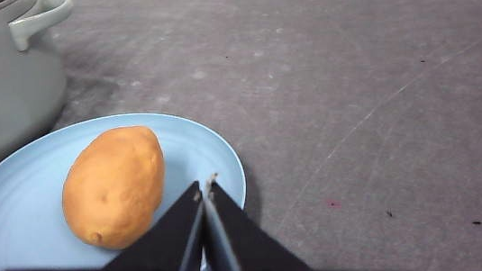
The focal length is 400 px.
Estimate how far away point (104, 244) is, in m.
0.246
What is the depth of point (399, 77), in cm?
43.2
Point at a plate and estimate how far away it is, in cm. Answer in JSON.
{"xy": [17, 203], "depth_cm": 30.8}
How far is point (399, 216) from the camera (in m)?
0.275
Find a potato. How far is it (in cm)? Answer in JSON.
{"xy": [113, 185], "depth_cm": 24.7}
